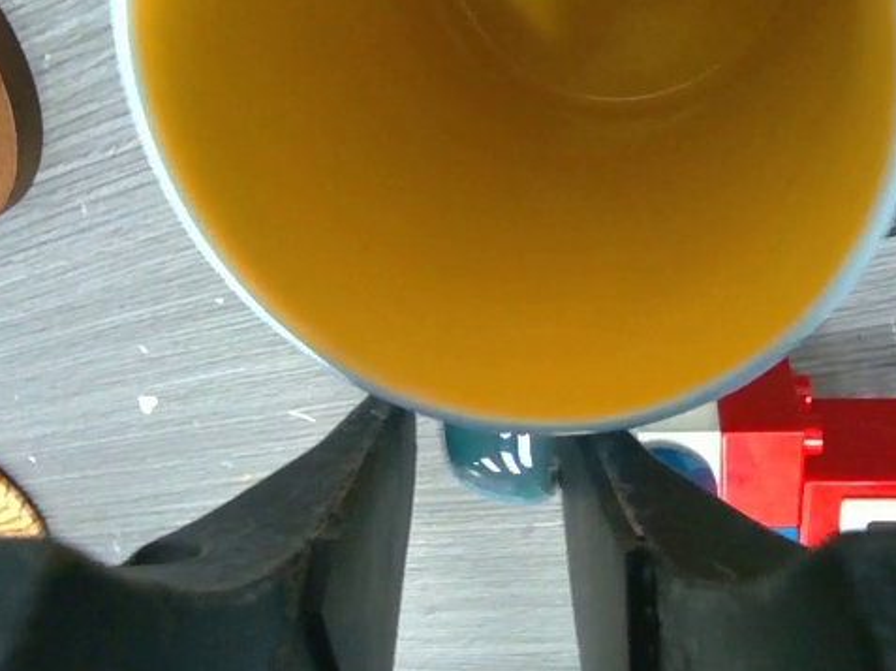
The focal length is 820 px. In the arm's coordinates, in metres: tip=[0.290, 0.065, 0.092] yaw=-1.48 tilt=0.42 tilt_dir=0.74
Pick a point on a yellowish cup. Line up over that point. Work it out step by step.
Yellowish cup: pixel (547, 220)
Going straight down, the gripper lands at: (484, 403)
Offset right in the image ~ 0.009 m
Offset up in the image ~ 0.033 m
Image right, in the arm's axes = (cos(yaw), sin(yaw)) = (cos(-1.48), sin(-1.48)) = (0.091, -0.996)
Image up, in the arm's axes = (-sin(yaw), cos(yaw)) = (0.996, 0.091)
Move = offset right * image right + offset up * image up = 0.009 * (0.091, -0.996) + 0.033 * (0.996, 0.091) = (0.034, -0.006) m
New position = tip + move = (0.290, 0.065) + (0.034, -0.006) = (0.324, 0.059) m
Distance to move = sqrt(0.034**2 + (-0.006)**2) = 0.035 m
Already lined up (within 0.02 m)? 0.035 >= 0.02, so no
